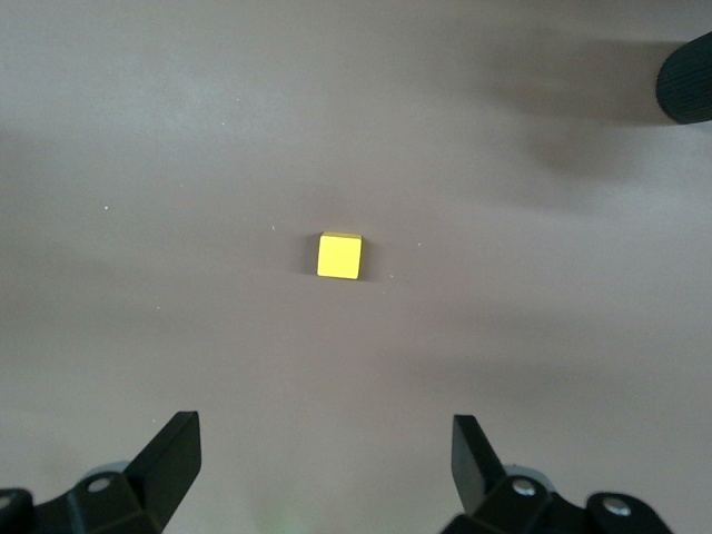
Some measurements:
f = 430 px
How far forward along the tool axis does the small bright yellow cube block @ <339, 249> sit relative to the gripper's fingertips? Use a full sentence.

The forward distance from the fingertips along the approach axis to the small bright yellow cube block @ <339, 249> is 0.364 meters.

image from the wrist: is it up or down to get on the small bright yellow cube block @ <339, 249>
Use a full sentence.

In the camera picture, the jaws need to travel toward the small bright yellow cube block @ <339, 249> by going up.

